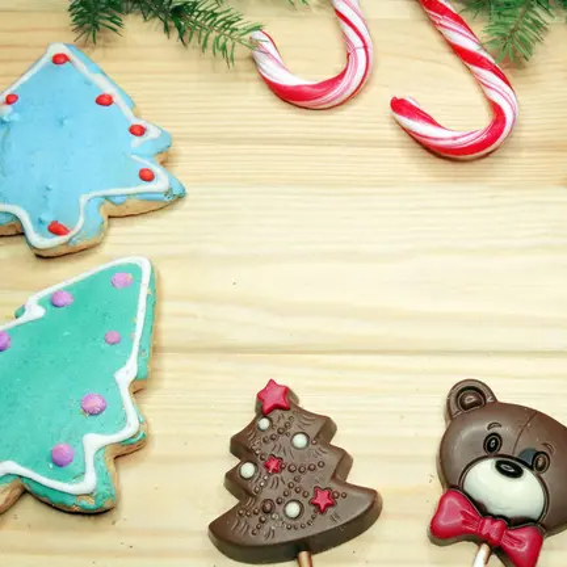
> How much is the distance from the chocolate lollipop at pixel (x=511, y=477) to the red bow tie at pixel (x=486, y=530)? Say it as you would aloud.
Two centimetres.
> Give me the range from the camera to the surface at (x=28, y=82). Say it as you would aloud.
Fifty-three centimetres.
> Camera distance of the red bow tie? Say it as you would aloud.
Forty-four centimetres.
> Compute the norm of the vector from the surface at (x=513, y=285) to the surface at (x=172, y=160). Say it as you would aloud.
Fourteen centimetres.
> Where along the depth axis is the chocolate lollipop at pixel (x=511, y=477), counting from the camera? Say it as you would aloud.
Forty-four centimetres.
